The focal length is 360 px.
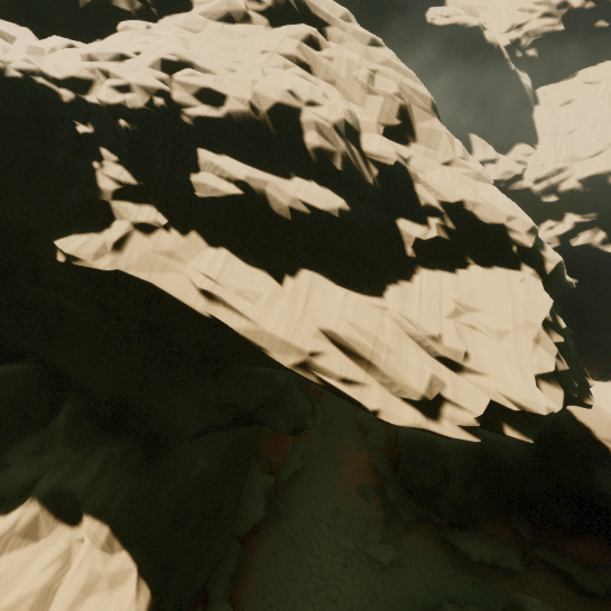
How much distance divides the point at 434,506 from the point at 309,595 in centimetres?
909

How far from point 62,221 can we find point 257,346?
8.36 m

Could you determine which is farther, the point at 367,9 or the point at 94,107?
the point at 367,9

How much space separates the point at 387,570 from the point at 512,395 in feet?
47.6

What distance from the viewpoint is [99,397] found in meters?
14.8

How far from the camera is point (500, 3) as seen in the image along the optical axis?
55.7 m

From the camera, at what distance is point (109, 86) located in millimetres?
13082

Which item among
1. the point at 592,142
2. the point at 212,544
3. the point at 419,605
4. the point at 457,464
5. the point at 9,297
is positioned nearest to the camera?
the point at 9,297

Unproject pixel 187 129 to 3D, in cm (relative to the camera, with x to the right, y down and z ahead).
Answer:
(-432, -653, 1316)

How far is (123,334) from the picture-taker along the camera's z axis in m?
14.9

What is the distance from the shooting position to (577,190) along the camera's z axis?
4676 cm

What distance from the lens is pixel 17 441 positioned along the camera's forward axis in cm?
1365

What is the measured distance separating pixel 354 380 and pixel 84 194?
11448mm

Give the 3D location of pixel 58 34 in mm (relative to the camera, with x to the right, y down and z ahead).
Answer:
(-10927, -12096, 15926)

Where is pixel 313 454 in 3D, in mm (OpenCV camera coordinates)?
(650, 10859, 26900)

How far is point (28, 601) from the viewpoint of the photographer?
10994 millimetres

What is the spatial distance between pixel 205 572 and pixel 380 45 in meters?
25.0

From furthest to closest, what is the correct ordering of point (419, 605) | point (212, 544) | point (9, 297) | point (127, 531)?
point (419, 605)
point (212, 544)
point (9, 297)
point (127, 531)

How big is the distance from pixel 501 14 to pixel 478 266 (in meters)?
65.4

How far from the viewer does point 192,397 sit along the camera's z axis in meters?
15.0

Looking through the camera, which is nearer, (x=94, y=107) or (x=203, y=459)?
(x=94, y=107)

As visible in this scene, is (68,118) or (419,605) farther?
(419,605)

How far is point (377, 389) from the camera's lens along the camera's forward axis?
11406 mm
